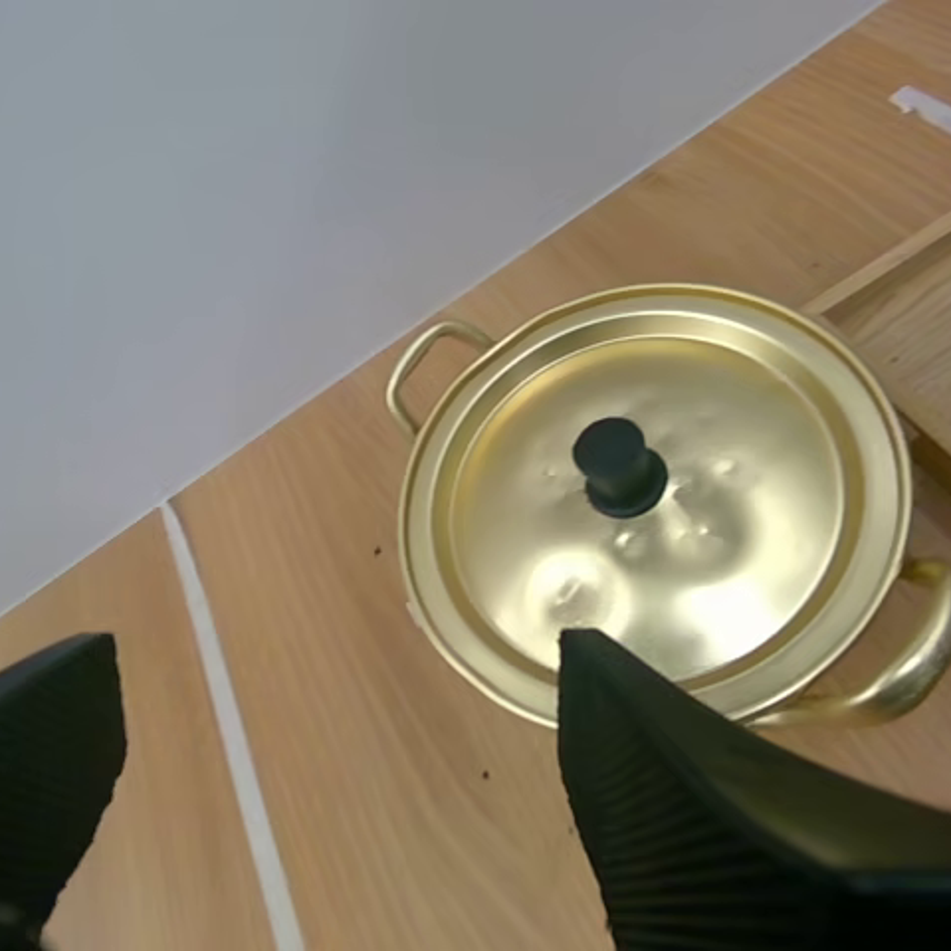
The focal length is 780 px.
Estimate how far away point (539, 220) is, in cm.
43.3
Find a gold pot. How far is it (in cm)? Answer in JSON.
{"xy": [668, 466], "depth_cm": 26.0}
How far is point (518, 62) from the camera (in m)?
0.359
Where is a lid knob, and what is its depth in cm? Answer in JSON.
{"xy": [625, 470], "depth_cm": 24.2}
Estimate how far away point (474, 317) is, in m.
0.434
